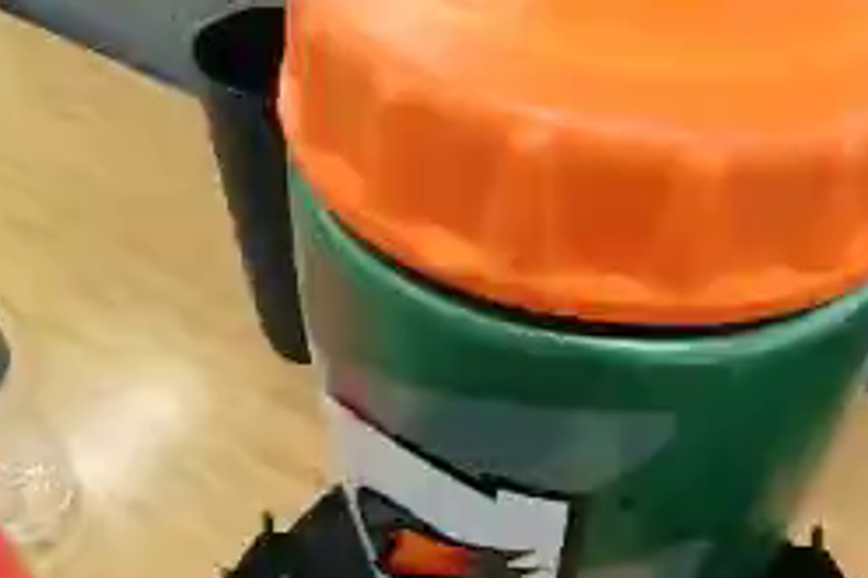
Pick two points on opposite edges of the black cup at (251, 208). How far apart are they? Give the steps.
Physical size ≈ 15.7 cm
Endpoints: (237, 12), (261, 327)
Size in pixels = √((261 − 237)² + (327 − 12)²) = 316 px
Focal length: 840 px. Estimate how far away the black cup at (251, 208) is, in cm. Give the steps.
Distance from the camera = focal length × physical size / size in pixels = 840 × 15.7 / 316 = 41.7 cm
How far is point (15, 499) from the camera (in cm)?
34.6
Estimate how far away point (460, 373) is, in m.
0.075
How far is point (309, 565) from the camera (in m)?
0.143
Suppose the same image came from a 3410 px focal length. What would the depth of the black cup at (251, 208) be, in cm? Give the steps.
Distance from the camera = focal length × physical size / size in pixels = 3410 × 15.7 / 316 = 169.4 cm
